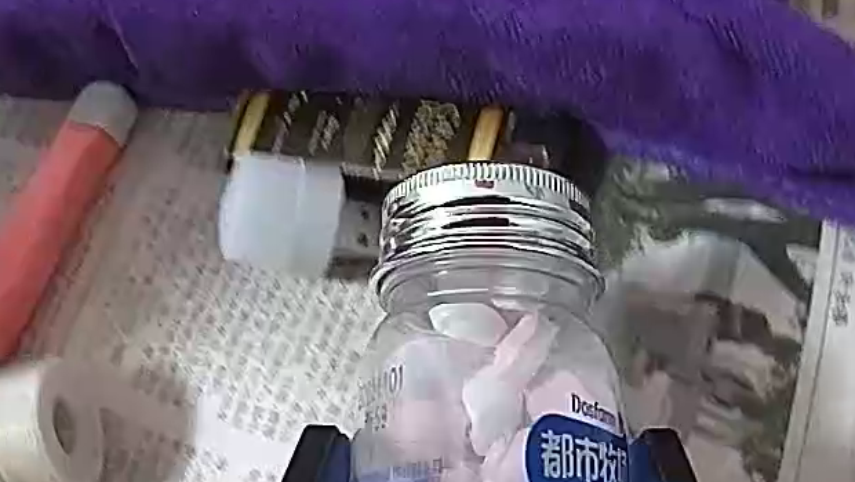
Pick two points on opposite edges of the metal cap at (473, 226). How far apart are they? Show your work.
True span ≈ 2.9 cm
Edges: (380, 232), (591, 220)
Apparent span = √((591 - 380)² + (232 - 220)²) = 211 px
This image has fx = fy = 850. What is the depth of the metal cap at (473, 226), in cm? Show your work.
Distance = focal length · true span / apparent span = 850 · 2.9 / 211 = 11.7 cm
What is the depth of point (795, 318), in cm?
15.6
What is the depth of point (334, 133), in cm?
18.2
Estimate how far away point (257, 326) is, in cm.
17.6
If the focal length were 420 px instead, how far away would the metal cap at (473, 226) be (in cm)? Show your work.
Distance = focal length · true span / apparent span = 420 · 2.9 / 211 = 5.8 cm
